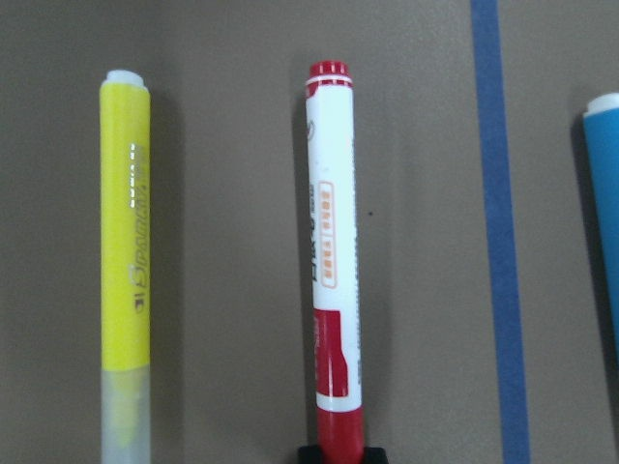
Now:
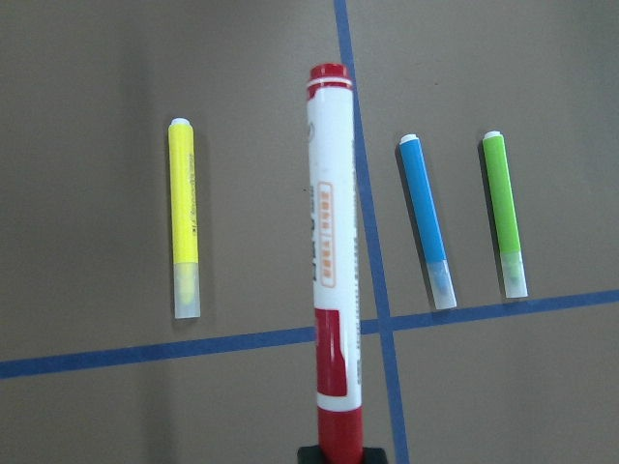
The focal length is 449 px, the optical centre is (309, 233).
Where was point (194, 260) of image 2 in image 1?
[140, 363]
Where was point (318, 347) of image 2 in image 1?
moved
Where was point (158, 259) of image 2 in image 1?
[83, 347]
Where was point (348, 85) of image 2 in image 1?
moved
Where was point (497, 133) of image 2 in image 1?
out of view
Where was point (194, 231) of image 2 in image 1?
[141, 303]
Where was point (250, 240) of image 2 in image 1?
[260, 313]
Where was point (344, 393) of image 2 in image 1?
moved
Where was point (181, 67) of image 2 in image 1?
out of view
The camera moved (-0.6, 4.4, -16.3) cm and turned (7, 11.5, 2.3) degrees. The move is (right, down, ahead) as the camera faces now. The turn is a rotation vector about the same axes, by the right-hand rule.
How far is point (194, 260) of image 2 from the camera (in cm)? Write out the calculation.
In image 1: (140, 363)
Lens distortion: small
Without the rotation = (140, 363) rotated by (-7, -11.5, -2.3) degrees = (23, 453)
Shift in y = 453 − 260 = 193 px
Pixels from centre = 453 − 233 = 220 px
Depth = (focal length × move down − pixels from centre × move ahead) ÷ shift = (449 × 4.4 − 220 × (-16.3)) ÷ 193 = (1975.6 − (-3586)) ÷ 193 = 5561.6 ÷ 193 = 28.8 cm
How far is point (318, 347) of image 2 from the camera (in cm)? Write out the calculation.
In image 1: it moved, so can't triangulate
Estimated depth ≈ 14.3 cm
